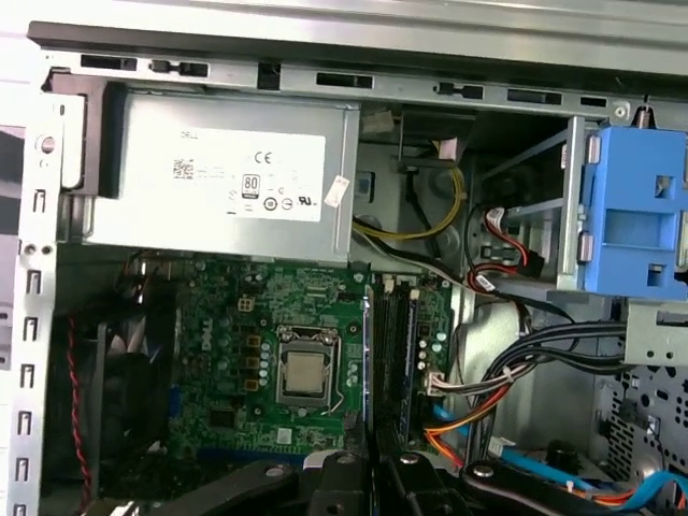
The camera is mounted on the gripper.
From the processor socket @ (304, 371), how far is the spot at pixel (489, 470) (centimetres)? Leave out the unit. 25.5
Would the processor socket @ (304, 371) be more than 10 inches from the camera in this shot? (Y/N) Y.
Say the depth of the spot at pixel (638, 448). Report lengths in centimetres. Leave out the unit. 33.3
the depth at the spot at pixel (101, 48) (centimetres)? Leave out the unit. 19.8
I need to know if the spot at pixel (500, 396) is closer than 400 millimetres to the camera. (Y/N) Y.
